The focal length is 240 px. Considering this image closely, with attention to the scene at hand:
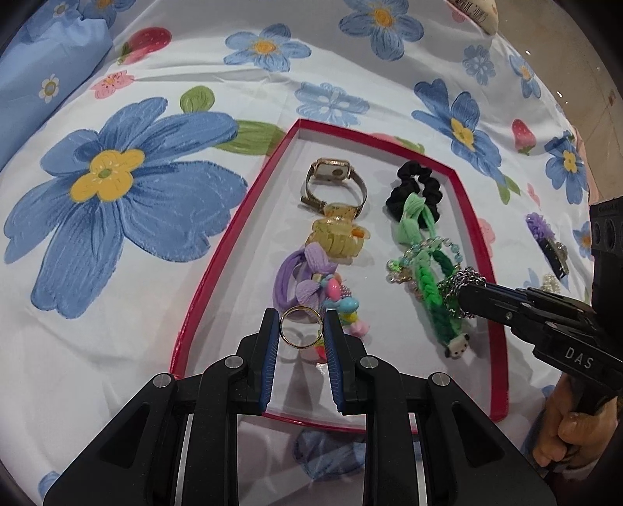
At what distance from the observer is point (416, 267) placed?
0.16 metres

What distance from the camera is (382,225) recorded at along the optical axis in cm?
20.5

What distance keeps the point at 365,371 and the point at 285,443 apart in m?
0.07

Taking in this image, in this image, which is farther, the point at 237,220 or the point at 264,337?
the point at 237,220

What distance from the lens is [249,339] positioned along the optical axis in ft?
0.31

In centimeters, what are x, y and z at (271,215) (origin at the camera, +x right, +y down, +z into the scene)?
(-2.2, -3.2, 18.3)

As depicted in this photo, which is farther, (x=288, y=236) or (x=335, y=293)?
(x=288, y=236)

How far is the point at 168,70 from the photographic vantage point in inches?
9.90

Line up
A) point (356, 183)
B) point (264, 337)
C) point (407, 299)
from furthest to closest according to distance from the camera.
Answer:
point (356, 183) > point (407, 299) > point (264, 337)

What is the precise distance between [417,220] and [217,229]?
16.9 centimetres

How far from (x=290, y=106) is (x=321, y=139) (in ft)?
0.27

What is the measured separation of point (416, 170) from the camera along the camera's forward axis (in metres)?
0.23

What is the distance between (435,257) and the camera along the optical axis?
0.567ft

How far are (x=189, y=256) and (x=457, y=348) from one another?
0.20 meters

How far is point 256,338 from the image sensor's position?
94 millimetres

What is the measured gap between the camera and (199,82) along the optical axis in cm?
26.0

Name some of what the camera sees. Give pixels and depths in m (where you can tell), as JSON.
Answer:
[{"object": "bed", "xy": [351, 58], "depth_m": 0.318}, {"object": "purple hair clip", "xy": [545, 241]}, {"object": "shallow red-rimmed tray", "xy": [218, 269], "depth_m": 0.137}]

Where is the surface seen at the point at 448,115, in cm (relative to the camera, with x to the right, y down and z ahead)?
(31.8, -30.1, 37.8)
